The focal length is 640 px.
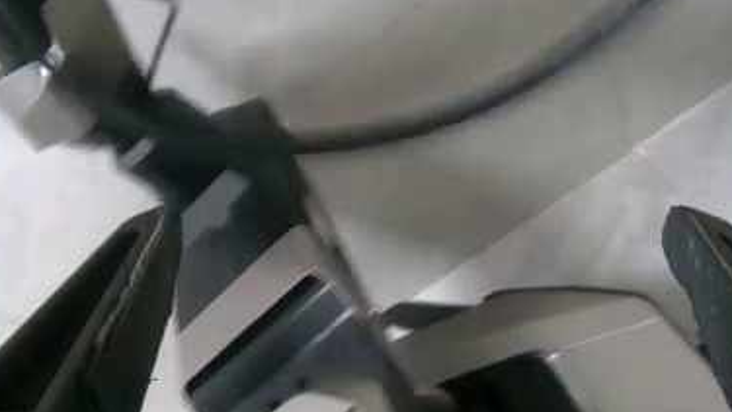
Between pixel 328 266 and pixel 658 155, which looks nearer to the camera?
pixel 328 266

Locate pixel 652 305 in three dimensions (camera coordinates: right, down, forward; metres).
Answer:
(0.255, 0.089, 0.557)

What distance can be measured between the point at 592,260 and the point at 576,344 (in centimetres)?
32.0

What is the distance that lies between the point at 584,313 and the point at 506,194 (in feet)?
1.188

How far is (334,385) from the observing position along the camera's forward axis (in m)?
0.394

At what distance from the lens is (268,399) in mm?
425

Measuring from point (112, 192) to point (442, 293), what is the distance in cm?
51.4

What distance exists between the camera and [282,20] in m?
0.689

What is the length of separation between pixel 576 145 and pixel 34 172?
67.7cm

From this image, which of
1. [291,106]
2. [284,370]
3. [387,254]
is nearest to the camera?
[284,370]

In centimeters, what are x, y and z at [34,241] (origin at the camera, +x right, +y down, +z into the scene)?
(-37.4, 4.0, 72.6)

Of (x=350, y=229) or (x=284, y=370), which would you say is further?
(x=350, y=229)

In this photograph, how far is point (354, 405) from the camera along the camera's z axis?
1.200 feet

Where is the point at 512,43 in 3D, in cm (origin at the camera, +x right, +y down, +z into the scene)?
(17.5, -19.3, 76.9)

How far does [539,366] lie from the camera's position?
0.577m

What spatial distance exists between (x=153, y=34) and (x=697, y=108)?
28.09 inches

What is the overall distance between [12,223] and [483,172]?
0.582 meters

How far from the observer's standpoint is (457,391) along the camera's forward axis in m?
0.599

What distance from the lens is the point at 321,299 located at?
43.0 centimetres

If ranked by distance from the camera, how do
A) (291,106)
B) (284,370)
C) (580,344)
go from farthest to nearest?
(291,106)
(580,344)
(284,370)

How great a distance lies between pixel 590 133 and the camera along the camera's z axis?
88.2 cm

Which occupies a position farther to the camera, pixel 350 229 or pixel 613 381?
pixel 350 229

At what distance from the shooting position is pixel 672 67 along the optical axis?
2.759ft
